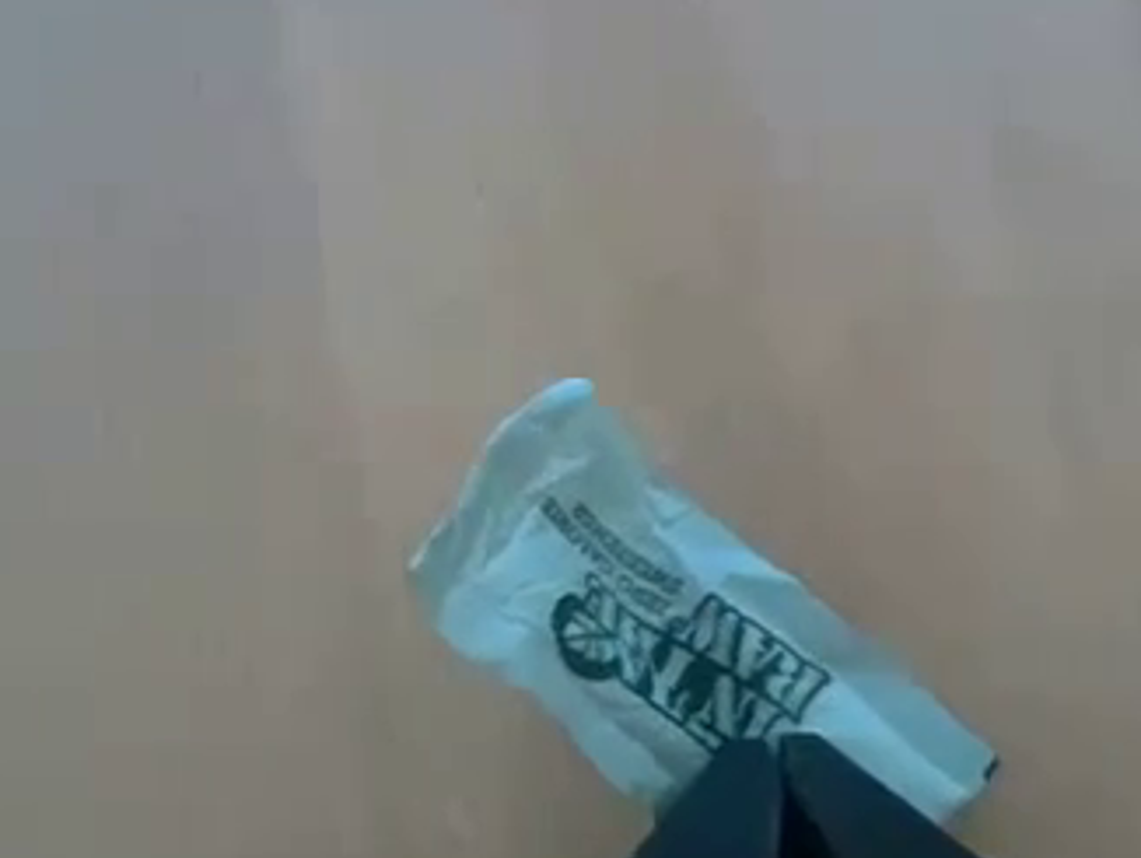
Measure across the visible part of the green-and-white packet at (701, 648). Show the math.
Actual size ≈ 2.6 cm
Opposite edges: (596, 766), (774, 568)
Apparent size = sqrt((774 - 596)^2 + (766 - 568)^2) = 266 px
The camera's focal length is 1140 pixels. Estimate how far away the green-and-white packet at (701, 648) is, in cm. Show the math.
Distance from the camera = focal length * actual size / apparent size = 1140 * 2.6 / 266 = 11.1 cm
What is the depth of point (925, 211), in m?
0.119
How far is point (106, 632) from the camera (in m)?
0.122
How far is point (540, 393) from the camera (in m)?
0.119
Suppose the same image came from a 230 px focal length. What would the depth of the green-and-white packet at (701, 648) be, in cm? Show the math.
Distance from the camera = focal length * actual size / apparent size = 230 * 2.6 / 266 = 2.2 cm
